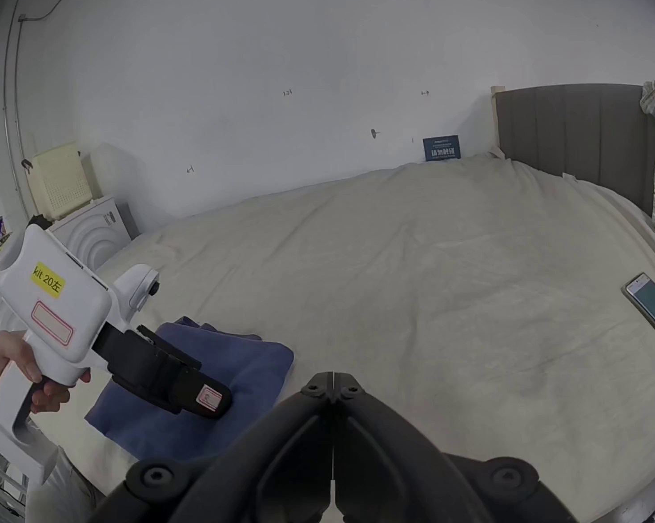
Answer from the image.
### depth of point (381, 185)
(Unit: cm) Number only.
79.3

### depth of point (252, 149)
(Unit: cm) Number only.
112.8

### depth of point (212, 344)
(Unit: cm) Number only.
25.8

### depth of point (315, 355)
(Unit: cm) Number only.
27.1

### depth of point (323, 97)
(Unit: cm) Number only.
97.9

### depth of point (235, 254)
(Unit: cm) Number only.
56.6

